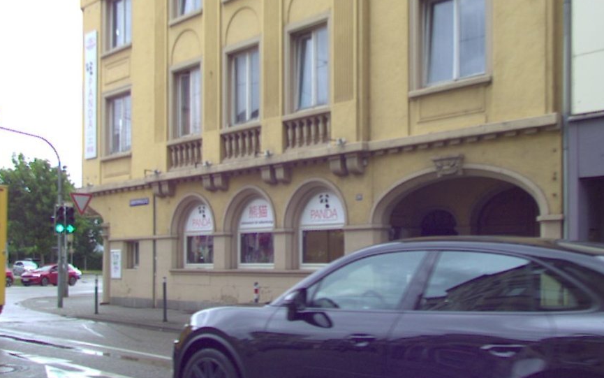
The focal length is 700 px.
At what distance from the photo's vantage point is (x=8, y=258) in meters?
12.7

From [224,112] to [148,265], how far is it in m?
5.36

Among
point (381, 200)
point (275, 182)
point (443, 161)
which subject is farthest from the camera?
point (275, 182)

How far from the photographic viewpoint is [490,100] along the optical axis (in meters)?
13.0

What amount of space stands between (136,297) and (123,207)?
2745 mm

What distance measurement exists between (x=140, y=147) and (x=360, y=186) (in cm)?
857

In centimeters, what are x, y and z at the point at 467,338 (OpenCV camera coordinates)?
(93, 82, 393)

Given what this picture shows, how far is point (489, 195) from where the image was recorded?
1542 centimetres

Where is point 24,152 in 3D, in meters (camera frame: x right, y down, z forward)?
(-22.15, -2.81, 54.68)

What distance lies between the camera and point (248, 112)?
17.5m

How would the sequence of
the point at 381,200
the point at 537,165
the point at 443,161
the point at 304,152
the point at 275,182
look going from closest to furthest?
the point at 537,165, the point at 443,161, the point at 381,200, the point at 304,152, the point at 275,182

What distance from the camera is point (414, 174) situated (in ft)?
46.2

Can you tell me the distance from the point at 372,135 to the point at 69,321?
854 centimetres

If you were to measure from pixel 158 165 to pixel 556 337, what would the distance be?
17.1 meters

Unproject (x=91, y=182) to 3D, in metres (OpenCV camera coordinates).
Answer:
(-6.92, -0.21, 22.54)

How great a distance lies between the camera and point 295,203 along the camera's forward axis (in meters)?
16.4

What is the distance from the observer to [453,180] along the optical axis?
1578 cm

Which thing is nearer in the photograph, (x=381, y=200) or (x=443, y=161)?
(x=443, y=161)

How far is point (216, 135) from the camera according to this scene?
59.0 feet

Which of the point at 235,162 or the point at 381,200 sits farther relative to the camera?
the point at 235,162

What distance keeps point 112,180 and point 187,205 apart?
3.75m

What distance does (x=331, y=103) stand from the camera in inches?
604

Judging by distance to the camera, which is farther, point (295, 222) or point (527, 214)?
point (295, 222)
